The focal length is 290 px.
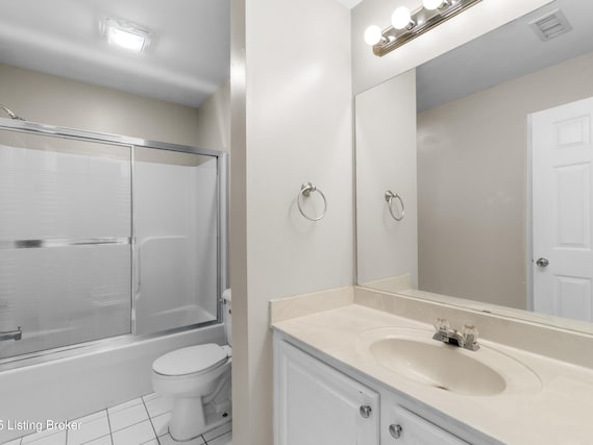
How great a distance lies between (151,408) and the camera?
74.4 inches

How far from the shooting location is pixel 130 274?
2297mm

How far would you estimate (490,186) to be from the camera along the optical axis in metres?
1.07

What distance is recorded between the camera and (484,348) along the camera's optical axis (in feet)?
3.15

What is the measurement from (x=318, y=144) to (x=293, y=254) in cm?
53

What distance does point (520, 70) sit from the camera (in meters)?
0.99

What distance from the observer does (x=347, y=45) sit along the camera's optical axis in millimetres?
1502

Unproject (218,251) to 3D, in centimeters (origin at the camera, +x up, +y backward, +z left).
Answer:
(-25, -251, 67)

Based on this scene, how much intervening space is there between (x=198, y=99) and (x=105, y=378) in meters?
2.51

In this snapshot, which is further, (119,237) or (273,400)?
(119,237)

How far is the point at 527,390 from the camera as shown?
2.34 feet

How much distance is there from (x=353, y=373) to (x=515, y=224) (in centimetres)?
76

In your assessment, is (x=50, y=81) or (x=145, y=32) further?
(x=50, y=81)

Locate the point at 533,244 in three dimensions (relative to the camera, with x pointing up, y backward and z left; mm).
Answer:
(-74, -982, -805)

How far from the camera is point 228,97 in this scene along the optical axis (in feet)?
8.36

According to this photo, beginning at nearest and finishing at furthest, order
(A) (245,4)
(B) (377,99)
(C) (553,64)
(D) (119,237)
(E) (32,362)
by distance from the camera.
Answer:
1. (C) (553,64)
2. (A) (245,4)
3. (B) (377,99)
4. (E) (32,362)
5. (D) (119,237)

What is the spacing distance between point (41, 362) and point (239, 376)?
1404 mm

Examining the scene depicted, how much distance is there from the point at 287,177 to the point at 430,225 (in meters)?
0.65

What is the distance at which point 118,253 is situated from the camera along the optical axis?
228 cm

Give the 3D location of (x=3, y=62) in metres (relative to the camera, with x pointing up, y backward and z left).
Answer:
(1.23, -2.25, 2.25)

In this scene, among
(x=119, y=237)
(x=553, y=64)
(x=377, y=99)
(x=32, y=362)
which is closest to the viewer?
(x=553, y=64)

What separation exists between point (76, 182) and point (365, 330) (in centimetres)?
236
